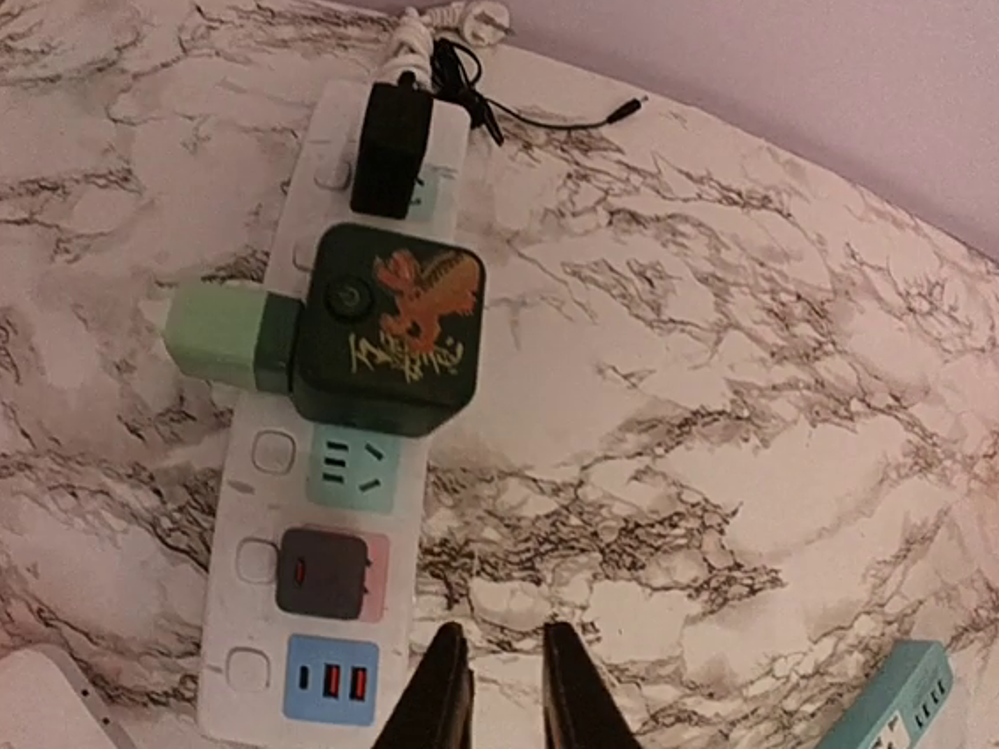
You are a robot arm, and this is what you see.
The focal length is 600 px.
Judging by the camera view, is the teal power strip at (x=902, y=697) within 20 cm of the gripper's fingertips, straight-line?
no
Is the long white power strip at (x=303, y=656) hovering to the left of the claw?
yes
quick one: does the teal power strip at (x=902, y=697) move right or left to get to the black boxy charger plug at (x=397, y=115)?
left
